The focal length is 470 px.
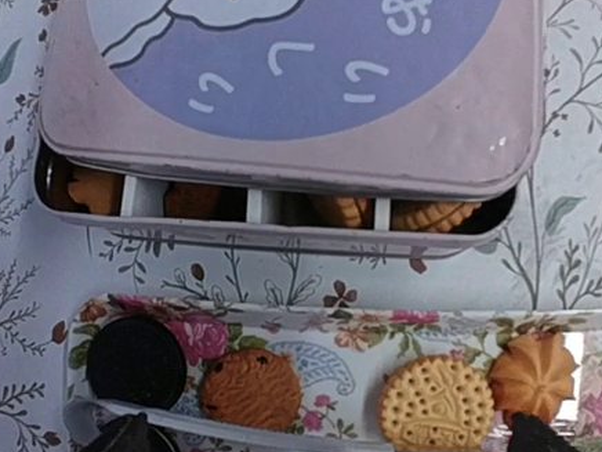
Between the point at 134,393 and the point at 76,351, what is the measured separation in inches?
1.35

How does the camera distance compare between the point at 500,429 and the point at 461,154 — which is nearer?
the point at 461,154

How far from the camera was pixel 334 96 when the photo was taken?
14.2 centimetres

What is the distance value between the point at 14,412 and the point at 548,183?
11.59 inches

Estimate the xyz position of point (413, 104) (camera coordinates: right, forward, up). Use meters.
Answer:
(0.034, 0.137, 0.037)

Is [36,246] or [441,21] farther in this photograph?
[36,246]

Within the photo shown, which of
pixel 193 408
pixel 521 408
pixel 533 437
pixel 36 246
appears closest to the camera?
pixel 533 437

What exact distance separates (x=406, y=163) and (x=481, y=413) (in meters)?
0.109

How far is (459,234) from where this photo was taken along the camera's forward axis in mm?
142

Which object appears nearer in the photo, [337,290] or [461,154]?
[461,154]

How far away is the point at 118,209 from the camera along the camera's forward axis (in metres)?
0.190

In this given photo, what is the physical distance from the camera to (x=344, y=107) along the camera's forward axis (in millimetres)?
141

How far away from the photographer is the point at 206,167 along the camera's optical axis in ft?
0.484

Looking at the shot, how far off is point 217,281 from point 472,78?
5.33 inches

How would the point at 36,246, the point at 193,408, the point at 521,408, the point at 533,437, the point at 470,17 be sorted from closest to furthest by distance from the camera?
the point at 533,437
the point at 470,17
the point at 521,408
the point at 193,408
the point at 36,246

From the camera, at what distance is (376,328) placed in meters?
0.191

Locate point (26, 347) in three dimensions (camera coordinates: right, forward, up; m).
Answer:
(-0.143, 0.213, -0.064)

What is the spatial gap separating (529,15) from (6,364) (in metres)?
0.286

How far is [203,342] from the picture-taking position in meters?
0.200

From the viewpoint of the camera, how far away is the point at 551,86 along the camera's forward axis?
0.665 ft

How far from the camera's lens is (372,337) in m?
0.193

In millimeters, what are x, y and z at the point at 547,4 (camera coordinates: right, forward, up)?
(131, 209, 118)

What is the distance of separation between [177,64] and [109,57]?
2.8cm
